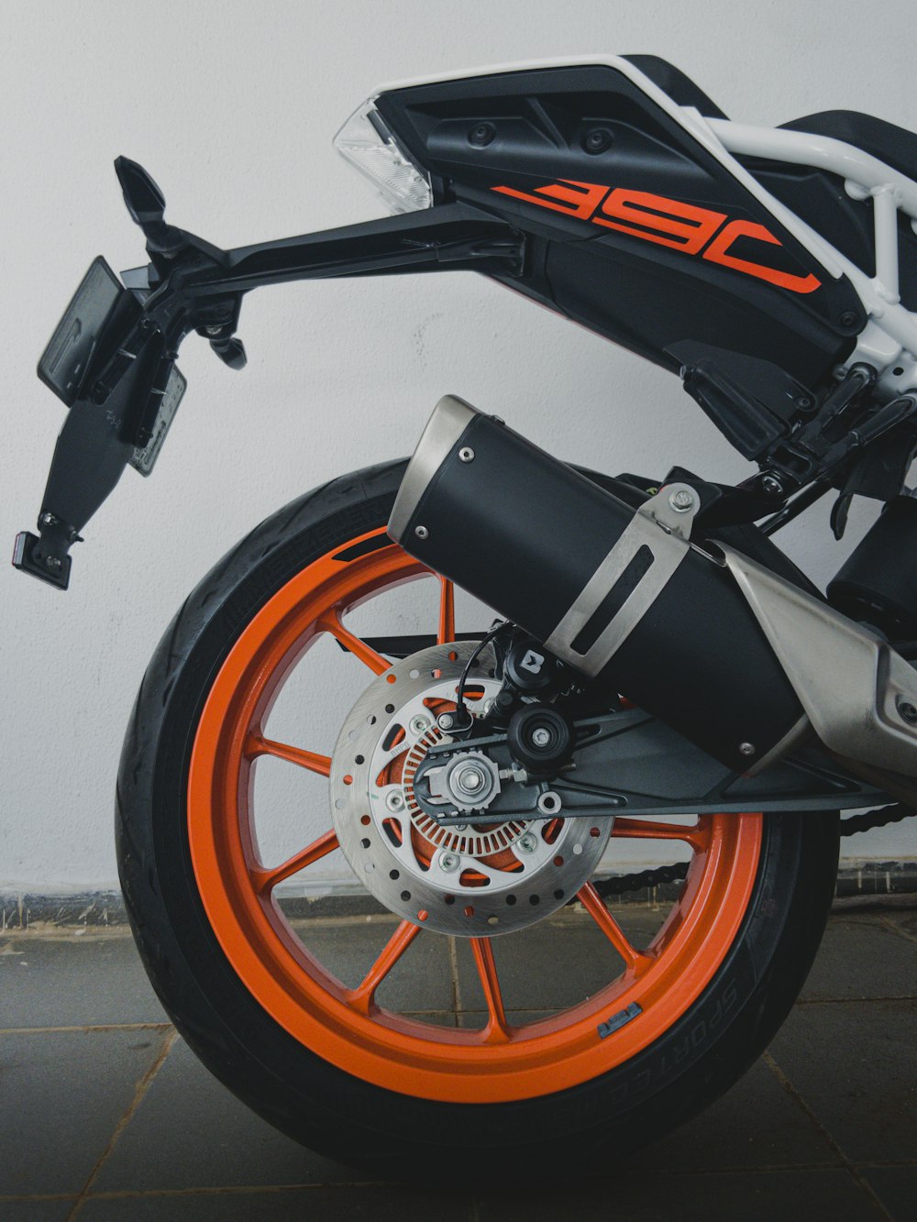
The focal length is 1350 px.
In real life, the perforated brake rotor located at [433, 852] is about 9.5 inches long.
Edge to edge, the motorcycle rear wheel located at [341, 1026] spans 23.0 inches.
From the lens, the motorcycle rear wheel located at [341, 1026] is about 45.8 inches away.
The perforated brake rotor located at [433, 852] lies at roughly 45.5 inches from the camera.
